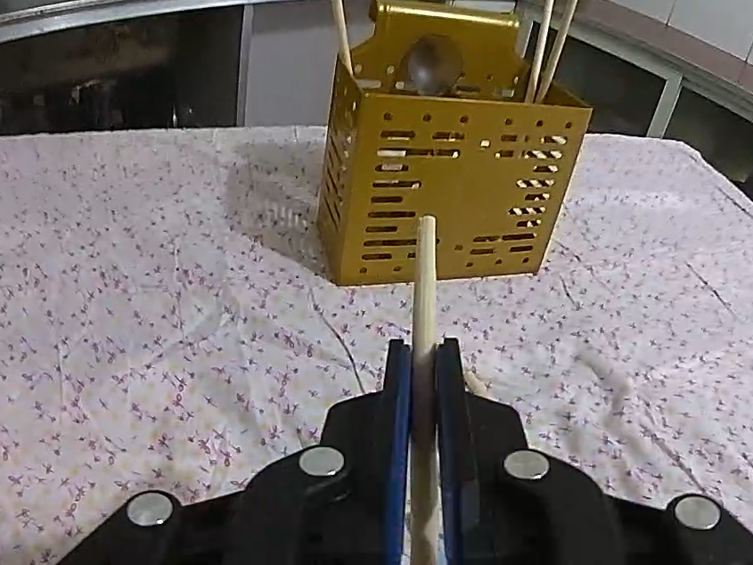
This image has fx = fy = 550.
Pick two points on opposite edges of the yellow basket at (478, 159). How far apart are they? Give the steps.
Real size ≈ 18.1 cm
Opposite edges: (440, 277), (472, 11)
Size in the image = sqrt((472 - 440)^2 + (277 - 11)^2) = 268 px
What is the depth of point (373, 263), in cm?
34.6
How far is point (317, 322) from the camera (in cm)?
31.3
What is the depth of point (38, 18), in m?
0.66
